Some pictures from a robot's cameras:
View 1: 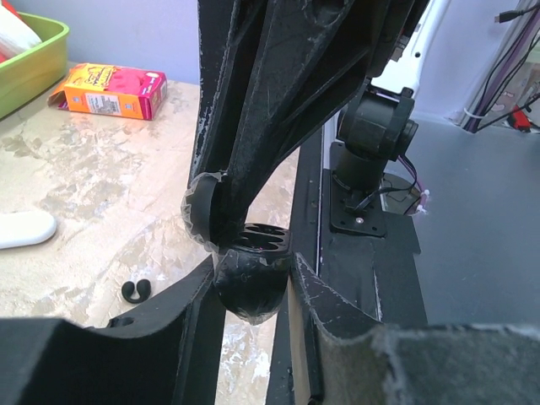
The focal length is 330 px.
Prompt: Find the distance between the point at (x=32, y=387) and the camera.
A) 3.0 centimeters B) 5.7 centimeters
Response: A

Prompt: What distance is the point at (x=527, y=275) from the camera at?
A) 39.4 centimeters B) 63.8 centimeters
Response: A

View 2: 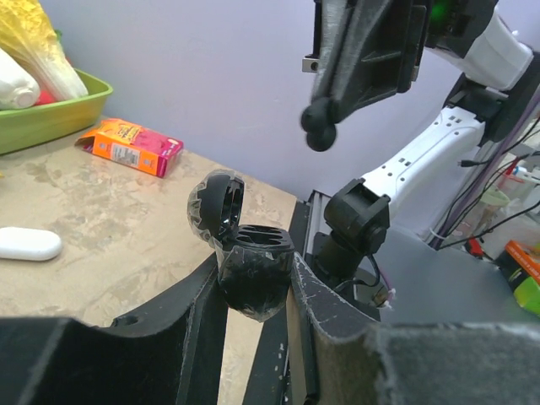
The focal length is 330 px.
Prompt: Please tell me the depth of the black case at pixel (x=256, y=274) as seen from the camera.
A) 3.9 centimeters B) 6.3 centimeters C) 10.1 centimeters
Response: C

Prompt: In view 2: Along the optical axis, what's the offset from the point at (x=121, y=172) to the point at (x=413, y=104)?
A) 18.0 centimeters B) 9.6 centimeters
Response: B

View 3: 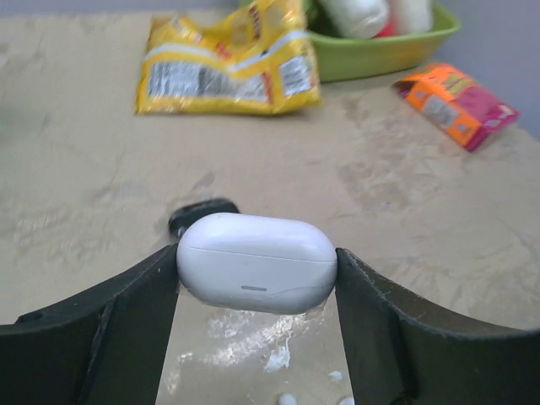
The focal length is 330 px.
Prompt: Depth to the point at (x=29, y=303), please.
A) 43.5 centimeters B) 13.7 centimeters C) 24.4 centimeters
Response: C

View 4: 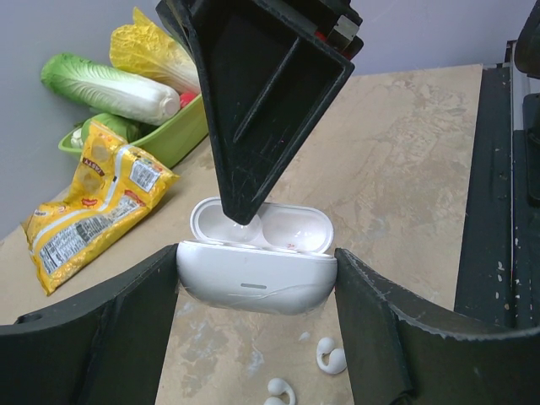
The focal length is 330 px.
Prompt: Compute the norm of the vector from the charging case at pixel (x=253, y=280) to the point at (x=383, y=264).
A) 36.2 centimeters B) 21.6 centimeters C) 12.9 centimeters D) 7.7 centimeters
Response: B

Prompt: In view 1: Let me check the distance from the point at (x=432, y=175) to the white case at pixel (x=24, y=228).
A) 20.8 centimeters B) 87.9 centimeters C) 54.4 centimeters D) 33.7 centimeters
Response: C

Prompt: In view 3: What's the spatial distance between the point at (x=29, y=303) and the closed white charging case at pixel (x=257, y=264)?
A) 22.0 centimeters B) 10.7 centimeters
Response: A

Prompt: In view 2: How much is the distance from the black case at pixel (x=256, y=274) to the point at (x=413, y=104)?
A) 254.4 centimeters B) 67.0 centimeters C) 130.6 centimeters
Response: B

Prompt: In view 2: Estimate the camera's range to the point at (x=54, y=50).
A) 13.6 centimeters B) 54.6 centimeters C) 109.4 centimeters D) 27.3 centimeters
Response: B

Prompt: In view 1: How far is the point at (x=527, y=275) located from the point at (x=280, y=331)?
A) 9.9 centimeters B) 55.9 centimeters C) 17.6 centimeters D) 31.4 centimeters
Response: D

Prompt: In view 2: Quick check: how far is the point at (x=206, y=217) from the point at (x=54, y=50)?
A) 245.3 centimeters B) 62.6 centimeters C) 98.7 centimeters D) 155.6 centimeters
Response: B

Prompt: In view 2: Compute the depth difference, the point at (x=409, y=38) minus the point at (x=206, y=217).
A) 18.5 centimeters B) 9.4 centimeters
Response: B

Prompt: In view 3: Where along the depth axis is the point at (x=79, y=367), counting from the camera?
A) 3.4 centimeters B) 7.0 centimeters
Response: B

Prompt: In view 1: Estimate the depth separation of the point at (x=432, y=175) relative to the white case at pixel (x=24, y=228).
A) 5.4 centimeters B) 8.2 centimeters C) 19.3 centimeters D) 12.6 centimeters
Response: C

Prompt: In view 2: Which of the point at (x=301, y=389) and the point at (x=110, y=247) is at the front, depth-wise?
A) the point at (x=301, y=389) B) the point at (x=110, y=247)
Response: A

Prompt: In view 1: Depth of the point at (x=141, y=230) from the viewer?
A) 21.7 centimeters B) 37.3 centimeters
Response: B

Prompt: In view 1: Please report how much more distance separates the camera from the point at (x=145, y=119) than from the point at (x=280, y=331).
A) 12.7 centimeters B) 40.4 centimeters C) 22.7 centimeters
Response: C

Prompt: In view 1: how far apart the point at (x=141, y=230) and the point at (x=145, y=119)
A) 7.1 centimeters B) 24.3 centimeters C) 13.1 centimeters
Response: B

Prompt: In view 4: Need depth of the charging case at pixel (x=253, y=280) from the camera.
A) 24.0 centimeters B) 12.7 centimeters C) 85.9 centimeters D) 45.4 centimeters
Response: B

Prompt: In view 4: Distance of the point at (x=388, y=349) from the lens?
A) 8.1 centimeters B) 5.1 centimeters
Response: A

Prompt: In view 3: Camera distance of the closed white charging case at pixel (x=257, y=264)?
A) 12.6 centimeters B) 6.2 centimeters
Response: A

